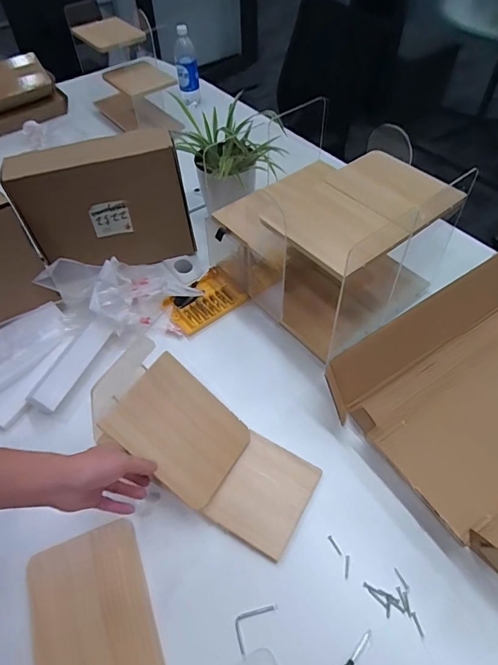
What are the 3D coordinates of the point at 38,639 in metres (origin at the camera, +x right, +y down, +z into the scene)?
(-0.287, 0.419, 0.587)

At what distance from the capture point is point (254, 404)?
805 mm

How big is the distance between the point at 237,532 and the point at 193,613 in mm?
117

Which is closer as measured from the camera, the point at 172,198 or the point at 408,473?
the point at 408,473

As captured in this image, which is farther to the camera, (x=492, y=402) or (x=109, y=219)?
(x=109, y=219)

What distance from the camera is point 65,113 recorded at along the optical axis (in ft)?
5.25

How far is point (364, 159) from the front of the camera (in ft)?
2.64

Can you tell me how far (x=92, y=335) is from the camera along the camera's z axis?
844 mm

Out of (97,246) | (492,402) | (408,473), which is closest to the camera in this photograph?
(408,473)

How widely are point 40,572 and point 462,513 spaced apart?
2.067 ft

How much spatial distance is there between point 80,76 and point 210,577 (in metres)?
2.11

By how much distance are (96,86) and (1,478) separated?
2072mm

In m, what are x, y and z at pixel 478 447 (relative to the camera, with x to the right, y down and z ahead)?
(0.383, 0.192, 0.717)

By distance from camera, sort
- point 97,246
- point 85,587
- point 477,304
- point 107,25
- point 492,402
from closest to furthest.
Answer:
point 85,587 → point 492,402 → point 477,304 → point 97,246 → point 107,25

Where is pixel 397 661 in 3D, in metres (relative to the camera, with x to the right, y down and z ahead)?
(0.188, 0.417, 0.546)

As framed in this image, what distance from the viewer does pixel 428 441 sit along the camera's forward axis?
726 mm

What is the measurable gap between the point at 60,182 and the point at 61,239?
141 millimetres

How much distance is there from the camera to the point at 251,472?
2.257ft

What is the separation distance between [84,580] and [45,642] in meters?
0.08

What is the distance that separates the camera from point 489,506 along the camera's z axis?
0.65 meters

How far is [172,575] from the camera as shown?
62.1 cm

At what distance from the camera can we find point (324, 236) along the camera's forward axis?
817mm

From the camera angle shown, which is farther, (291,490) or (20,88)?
(20,88)
